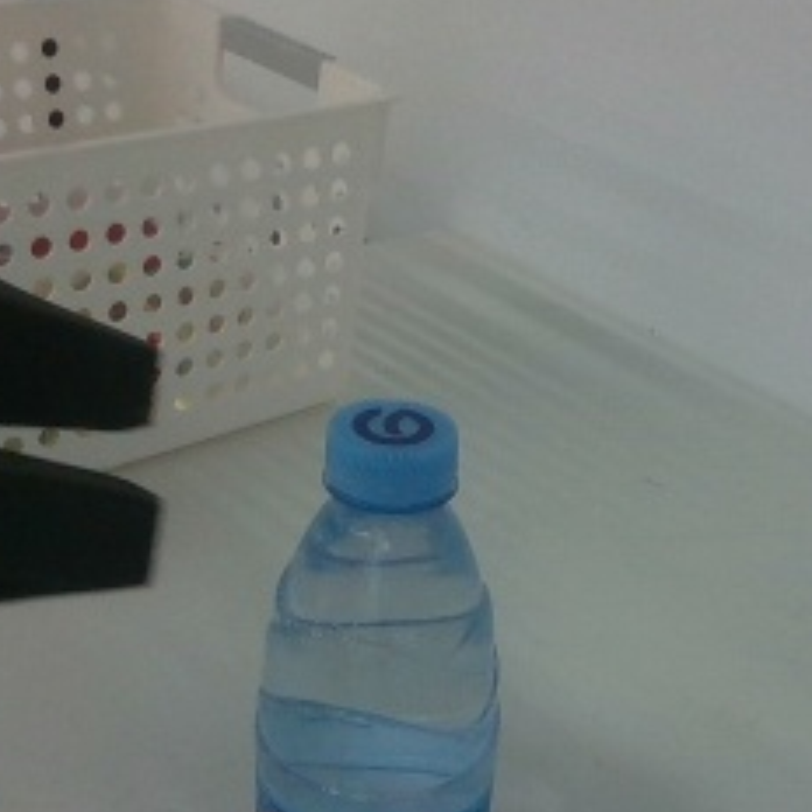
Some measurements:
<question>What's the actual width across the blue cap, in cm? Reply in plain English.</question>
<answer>Around 3.0 cm across.</answer>
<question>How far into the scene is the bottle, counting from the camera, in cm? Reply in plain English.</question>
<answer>Roughly 38.3 cm.</answer>
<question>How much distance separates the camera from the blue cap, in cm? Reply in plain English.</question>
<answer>36.0 cm.</answer>
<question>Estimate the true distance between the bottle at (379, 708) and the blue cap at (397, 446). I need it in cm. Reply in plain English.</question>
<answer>Best guess: 6.6 cm.</answer>
